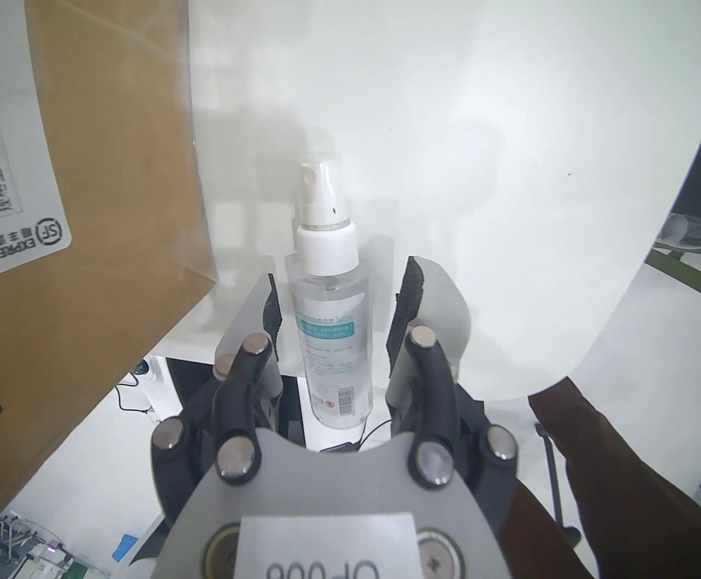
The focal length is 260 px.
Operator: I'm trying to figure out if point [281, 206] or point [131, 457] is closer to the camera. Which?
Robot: Point [281, 206] is closest.
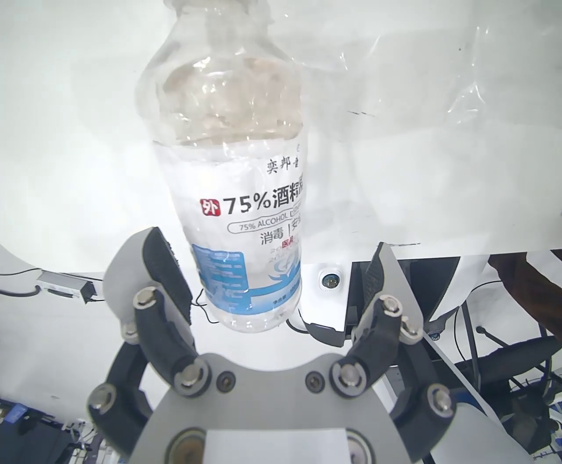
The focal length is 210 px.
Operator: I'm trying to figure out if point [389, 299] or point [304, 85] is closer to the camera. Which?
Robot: Point [389, 299] is closest.
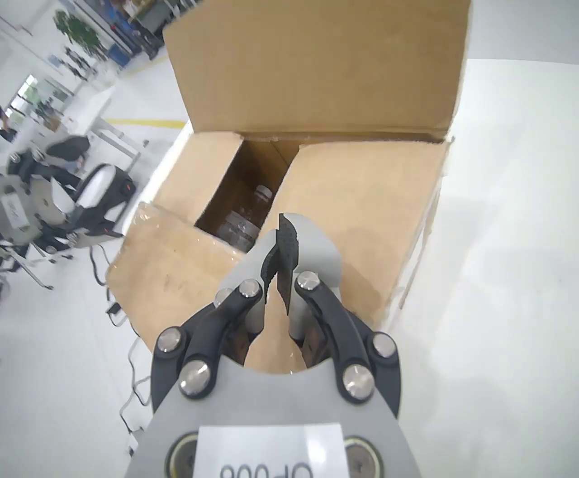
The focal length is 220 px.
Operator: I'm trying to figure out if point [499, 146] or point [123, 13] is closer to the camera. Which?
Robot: Point [499, 146] is closest.
